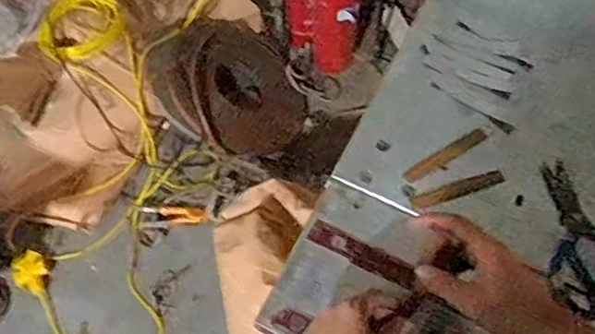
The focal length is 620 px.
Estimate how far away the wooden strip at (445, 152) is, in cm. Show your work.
Opposite edges: (405, 179), (485, 132)
Actual size ≈ 12.8 cm
Size in the image = √((485 − 405)² + (179 − 132)²) = 93 px
Depth = focal length × actual size ÷ size in the image = 620 × 12.8 ÷ 93 = 85.3 cm
